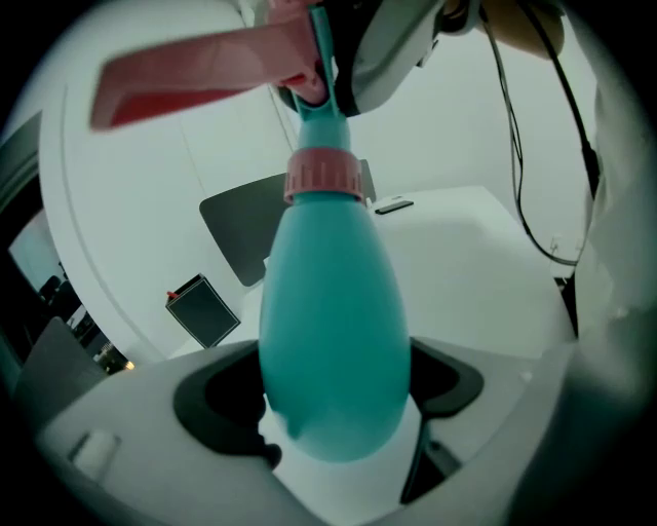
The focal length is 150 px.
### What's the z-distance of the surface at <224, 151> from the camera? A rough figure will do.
Approximately 0.46 m

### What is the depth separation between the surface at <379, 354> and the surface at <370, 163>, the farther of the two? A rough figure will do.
Approximately 0.76 m

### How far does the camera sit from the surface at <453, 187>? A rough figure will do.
Approximately 0.68 m

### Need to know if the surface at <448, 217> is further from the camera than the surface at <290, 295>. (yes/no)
Yes

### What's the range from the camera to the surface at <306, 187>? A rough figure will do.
Approximately 0.07 m

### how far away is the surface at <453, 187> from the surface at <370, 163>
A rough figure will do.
Approximately 0.50 m

